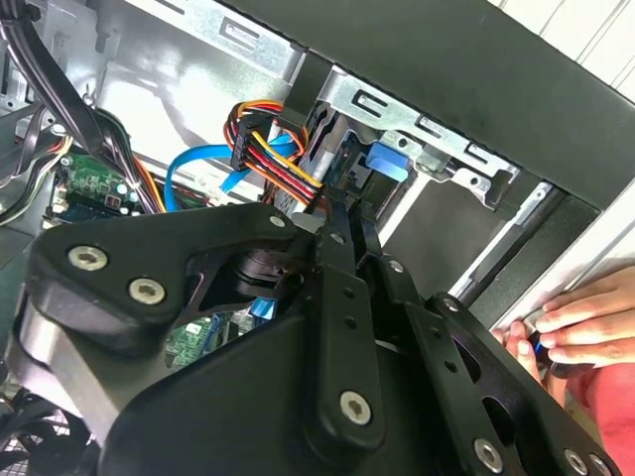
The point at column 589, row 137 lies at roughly 0.139 meters from the camera.
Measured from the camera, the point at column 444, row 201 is 0.249 meters away.
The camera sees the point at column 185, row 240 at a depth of 0.088 meters.
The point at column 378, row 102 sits 0.133 meters from the camera.
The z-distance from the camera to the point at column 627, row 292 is 0.375 meters.
